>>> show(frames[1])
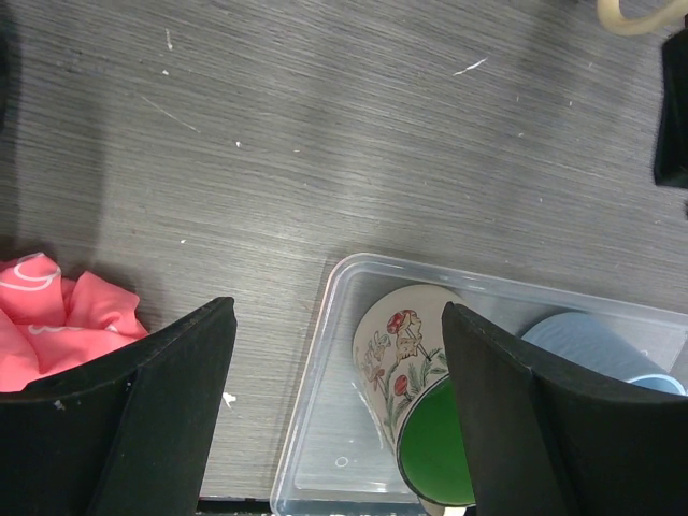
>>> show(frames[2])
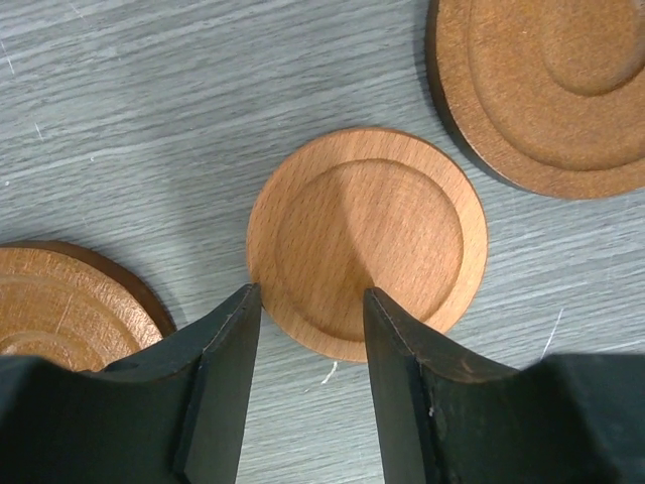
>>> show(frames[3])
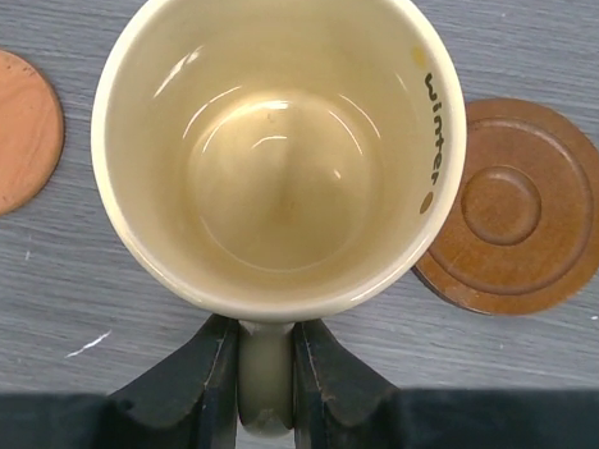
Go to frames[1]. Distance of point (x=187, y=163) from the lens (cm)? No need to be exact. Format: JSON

{"answer_cm": 26}

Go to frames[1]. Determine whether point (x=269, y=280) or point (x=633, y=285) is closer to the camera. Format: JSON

{"answer": "point (x=269, y=280)"}

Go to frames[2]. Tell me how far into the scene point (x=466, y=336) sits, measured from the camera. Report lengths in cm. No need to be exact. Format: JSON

{"answer_cm": 16}

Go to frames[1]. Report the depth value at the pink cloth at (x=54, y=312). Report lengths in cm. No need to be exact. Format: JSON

{"answer_cm": 25}

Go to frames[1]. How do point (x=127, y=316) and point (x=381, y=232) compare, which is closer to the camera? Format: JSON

{"answer": "point (x=127, y=316)"}

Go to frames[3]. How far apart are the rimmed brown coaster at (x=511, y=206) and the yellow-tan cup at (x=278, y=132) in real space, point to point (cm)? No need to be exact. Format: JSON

{"answer_cm": 16}

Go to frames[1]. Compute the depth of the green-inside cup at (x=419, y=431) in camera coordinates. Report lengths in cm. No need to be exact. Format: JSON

{"answer_cm": 23}

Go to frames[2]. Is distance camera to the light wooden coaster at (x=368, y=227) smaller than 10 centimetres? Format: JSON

{"answer": false}

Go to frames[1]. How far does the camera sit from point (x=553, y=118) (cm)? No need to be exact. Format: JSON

{"answer_cm": 30}

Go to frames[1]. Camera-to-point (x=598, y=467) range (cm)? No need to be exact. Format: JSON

{"answer_cm": 6}

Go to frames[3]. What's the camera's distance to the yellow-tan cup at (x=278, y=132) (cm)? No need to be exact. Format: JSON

{"answer_cm": 14}

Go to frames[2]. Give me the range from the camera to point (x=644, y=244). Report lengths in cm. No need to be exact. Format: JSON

{"answer_cm": 15}

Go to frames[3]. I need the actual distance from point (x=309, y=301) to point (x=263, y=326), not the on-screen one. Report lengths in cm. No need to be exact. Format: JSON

{"answer_cm": 2}

